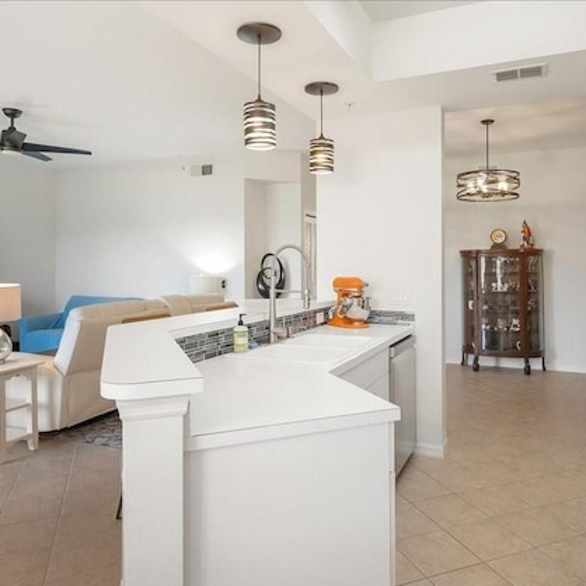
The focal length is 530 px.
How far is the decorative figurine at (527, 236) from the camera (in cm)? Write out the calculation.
Opposite edges: (525, 219), (525, 249)
True size ≈ 36.5 cm
Size in pixels = 249 - 219 = 30 px
Depth = focal length · true size / size in pixels = 530 · 36.5 / 30 = 644.8 cm
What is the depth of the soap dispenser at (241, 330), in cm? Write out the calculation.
Opposite edges: (241, 313), (241, 352)
True size ≈ 18.5 cm
Size in pixels = 352 - 313 = 39 px
Depth = focal length · true size / size in pixels = 530 · 18.5 / 39 = 251.4 cm
